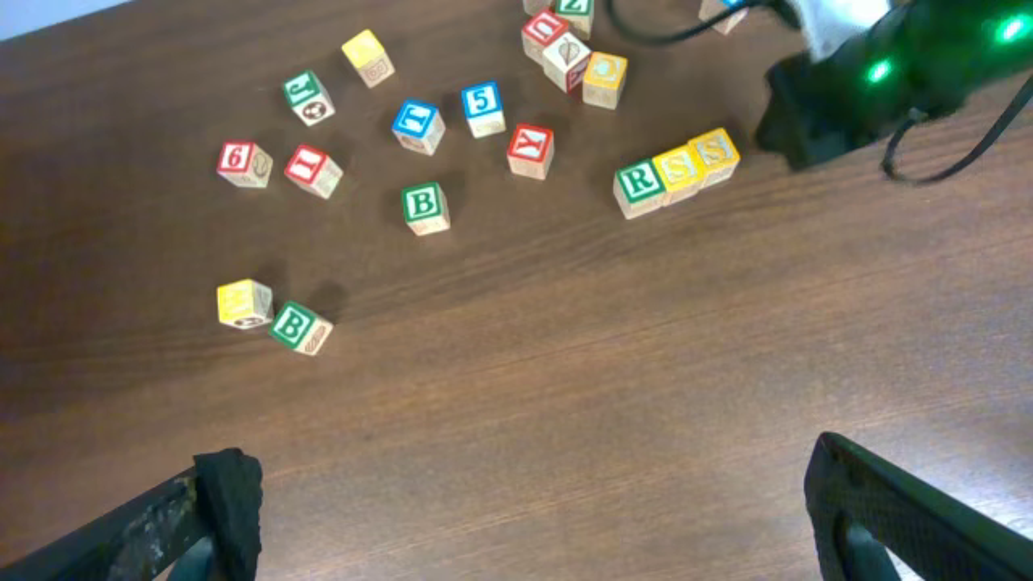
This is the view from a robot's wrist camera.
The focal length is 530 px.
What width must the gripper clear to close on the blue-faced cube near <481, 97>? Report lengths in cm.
My estimate is 3 cm.
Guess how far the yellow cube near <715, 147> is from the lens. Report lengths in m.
About 0.40 m.
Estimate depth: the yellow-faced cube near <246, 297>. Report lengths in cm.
Close to 41 cm.
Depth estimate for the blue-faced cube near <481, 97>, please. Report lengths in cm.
Its depth is about 43 cm.
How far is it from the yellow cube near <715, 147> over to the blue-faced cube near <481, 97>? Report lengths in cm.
Just about 19 cm.
